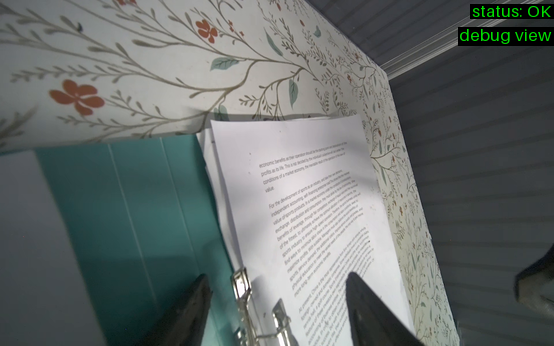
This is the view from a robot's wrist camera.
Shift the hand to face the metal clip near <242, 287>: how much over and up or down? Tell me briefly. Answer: 0.019 m to the left and 0.017 m down.
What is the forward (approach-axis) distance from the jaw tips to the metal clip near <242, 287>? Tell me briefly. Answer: 0.011 m.
